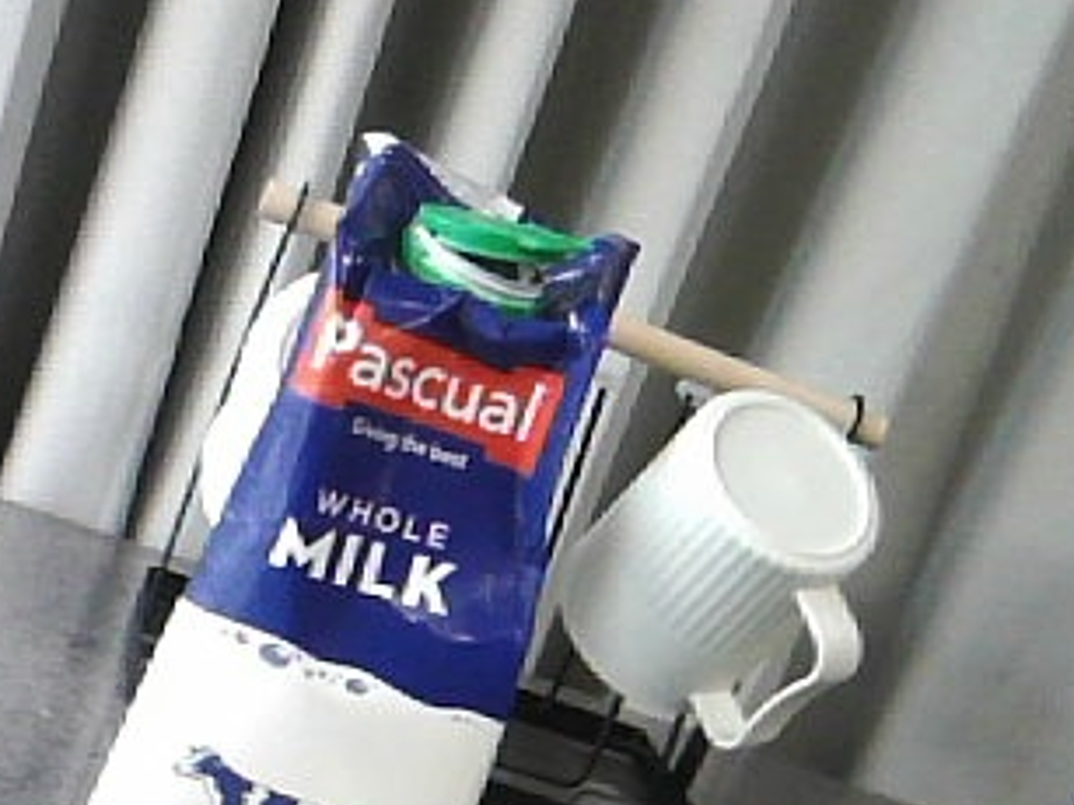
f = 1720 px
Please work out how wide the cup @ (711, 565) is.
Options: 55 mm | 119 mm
119 mm
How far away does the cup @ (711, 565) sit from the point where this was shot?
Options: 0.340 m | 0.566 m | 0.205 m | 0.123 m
0.566 m
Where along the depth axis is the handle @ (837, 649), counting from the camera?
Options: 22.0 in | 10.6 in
22.0 in
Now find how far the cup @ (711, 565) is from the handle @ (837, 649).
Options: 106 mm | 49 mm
49 mm
